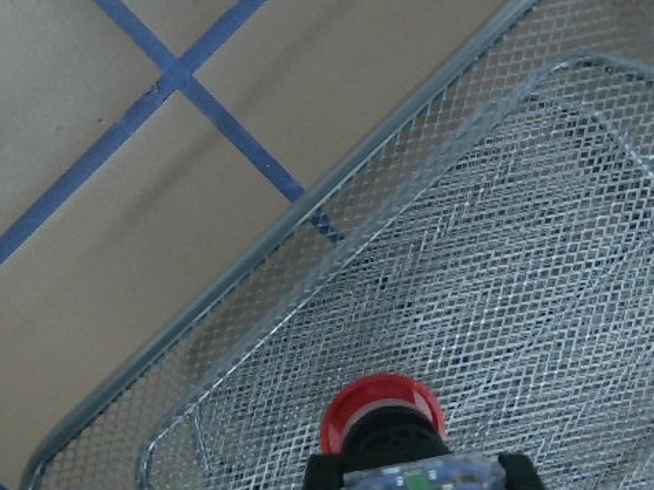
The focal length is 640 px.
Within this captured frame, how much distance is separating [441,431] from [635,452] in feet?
0.681

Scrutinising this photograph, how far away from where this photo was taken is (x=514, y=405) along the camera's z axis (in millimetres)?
332

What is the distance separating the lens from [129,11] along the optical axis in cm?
32.9

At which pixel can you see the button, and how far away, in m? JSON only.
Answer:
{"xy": [371, 391], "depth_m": 0.194}

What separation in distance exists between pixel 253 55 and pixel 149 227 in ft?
0.344

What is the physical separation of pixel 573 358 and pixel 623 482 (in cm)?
7.7

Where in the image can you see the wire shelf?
(642,247)

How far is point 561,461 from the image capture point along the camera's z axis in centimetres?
33.4

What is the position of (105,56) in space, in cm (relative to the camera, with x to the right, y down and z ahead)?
(-11.1, -9.5, 33.2)

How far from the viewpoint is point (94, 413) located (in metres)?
0.199

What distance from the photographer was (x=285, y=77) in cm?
33.5

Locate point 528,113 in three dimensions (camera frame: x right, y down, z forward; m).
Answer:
(0.105, -0.069, 0.330)

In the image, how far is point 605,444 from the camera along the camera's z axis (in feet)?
1.097

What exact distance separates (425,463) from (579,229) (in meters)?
0.224

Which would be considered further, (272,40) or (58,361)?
(58,361)

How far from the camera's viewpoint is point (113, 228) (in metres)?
0.345

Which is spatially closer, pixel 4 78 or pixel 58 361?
pixel 4 78

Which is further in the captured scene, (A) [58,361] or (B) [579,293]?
(A) [58,361]

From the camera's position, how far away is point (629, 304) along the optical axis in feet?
1.081
